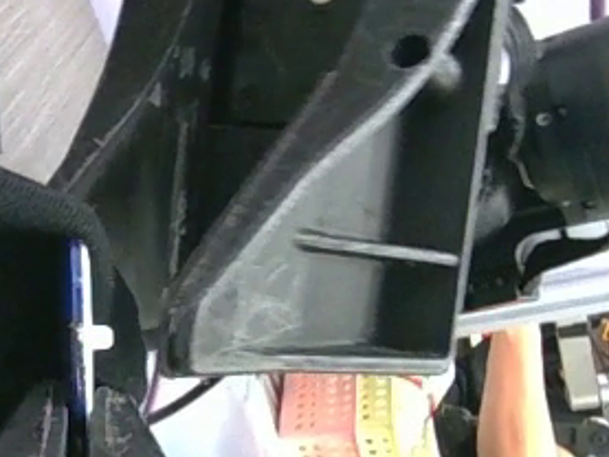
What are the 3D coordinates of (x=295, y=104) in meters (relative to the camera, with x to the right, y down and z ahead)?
(-0.003, -0.028, 0.225)

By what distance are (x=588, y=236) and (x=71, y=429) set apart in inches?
11.17

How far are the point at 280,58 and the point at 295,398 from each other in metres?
0.810

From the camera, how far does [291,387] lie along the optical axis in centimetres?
102.0

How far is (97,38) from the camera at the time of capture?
0.738 meters

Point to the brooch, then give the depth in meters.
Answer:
(82, 330), 0.134 meters

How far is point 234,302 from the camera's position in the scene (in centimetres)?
15.9

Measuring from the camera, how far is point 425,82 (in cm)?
19.4

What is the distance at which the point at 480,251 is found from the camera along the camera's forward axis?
0.336 metres

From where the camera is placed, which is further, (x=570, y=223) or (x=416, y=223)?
(x=570, y=223)

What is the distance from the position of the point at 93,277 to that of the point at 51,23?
54.9 centimetres

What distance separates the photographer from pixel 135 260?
198mm

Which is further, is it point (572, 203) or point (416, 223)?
point (572, 203)

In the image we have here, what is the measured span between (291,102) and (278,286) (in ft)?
0.219

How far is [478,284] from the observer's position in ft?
1.149

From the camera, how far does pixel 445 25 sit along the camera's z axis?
0.196 metres

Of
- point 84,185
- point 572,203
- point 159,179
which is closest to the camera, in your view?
point 84,185

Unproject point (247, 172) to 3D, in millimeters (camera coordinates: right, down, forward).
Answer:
(-14, -13, 223)
